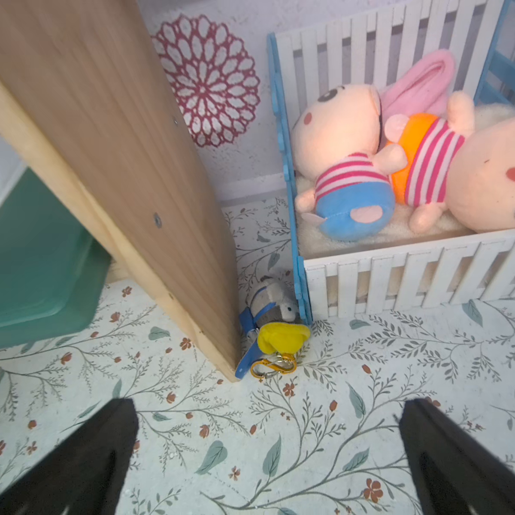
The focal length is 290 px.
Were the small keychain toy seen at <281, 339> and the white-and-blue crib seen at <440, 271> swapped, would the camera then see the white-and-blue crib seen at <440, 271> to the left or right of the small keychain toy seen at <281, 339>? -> left
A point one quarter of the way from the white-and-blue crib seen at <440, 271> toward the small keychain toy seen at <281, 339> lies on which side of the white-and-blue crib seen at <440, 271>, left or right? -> left
